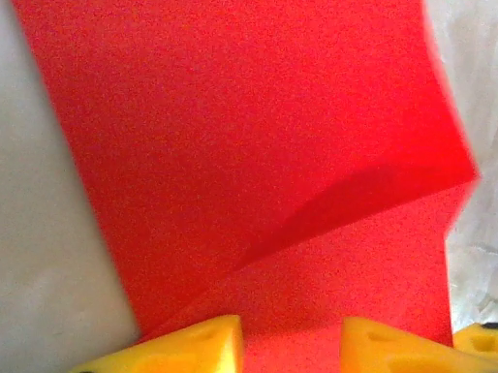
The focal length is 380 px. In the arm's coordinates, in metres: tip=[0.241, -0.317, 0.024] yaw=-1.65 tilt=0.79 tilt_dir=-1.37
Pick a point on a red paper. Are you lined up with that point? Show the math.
Red paper: at (254, 112)
Spot straight below the gripper: (265, 318)
Offset right in the picture ≈ -0.003 m
Offset up in the picture ≈ 0.053 m
Picture right, in the arm's axes = (cos(yaw), sin(yaw)) = (cos(-1.65), sin(-1.65)) = (-0.079, -0.997)
Picture up, in the arm's axes = (-sin(yaw), cos(yaw)) = (0.997, -0.079)
Move = offset right × picture right + offset up × picture up = -0.003 × (-0.079, -0.997) + 0.053 × (0.997, -0.079) = (0.053, -0.001) m
New position = tip + move = (0.241, -0.317) + (0.053, -0.001) = (0.294, -0.318) m
Length of the move = √(0.053² + (-0.001)²) = 0.053 m
Lined up (within 0.02 m)? 0.053 ≥ 0.02, so no
